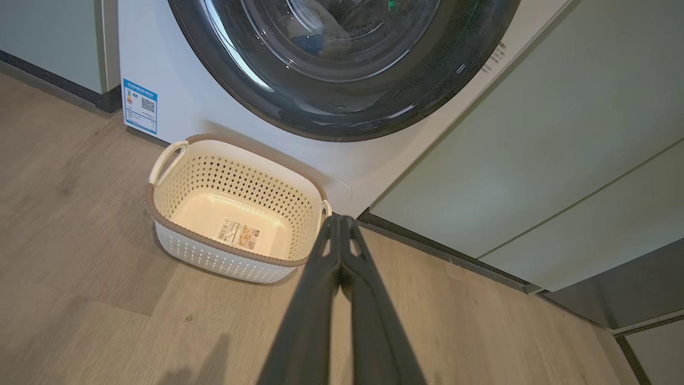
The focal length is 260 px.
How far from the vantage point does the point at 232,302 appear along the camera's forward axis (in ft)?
1.551

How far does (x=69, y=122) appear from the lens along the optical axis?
0.527 metres

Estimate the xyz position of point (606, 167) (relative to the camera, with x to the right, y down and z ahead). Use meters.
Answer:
(0.568, -0.037, 0.542)

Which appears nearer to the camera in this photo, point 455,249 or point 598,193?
point 598,193

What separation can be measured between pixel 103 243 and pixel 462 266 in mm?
961

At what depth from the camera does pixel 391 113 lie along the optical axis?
0.445 m

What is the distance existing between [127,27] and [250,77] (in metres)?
0.218

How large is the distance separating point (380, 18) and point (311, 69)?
5.25 inches

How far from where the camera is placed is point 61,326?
0.341 meters

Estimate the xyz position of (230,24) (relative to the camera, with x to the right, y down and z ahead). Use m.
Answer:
(-0.169, -0.242, 0.391)

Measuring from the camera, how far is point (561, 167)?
54.9 cm

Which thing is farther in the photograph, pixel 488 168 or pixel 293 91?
pixel 488 168

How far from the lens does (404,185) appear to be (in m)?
0.614

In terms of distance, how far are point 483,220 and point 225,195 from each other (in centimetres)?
64.5

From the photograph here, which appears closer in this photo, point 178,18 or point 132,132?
point 178,18

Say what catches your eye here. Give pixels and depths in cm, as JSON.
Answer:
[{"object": "clothes", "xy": [318, 34], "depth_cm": 41.6}]

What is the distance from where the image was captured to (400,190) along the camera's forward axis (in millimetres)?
628

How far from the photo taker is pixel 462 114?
1.590 ft
